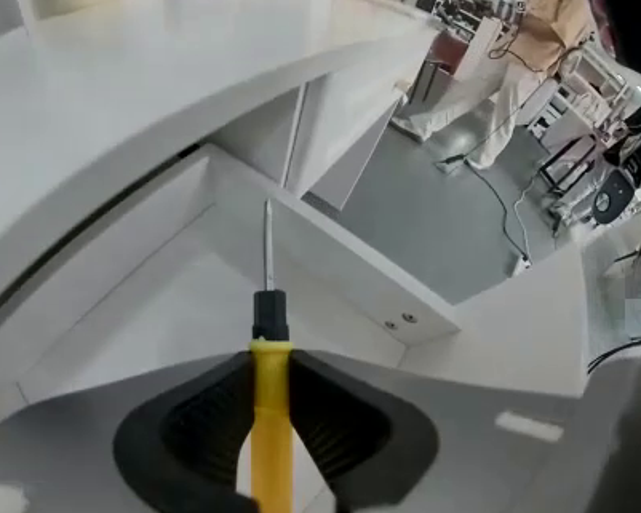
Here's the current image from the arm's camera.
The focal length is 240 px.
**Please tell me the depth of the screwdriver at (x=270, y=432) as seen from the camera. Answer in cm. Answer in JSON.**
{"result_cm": 9.9}

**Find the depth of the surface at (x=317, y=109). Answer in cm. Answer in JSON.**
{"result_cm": 16.9}

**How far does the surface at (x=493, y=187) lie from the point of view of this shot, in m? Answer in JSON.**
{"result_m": 1.716}

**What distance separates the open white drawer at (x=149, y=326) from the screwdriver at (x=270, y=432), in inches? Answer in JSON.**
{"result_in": 6.8}

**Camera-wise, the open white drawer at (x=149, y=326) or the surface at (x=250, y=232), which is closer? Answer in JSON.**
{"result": "open white drawer at (x=149, y=326)"}

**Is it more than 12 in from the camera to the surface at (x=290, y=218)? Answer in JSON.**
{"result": false}

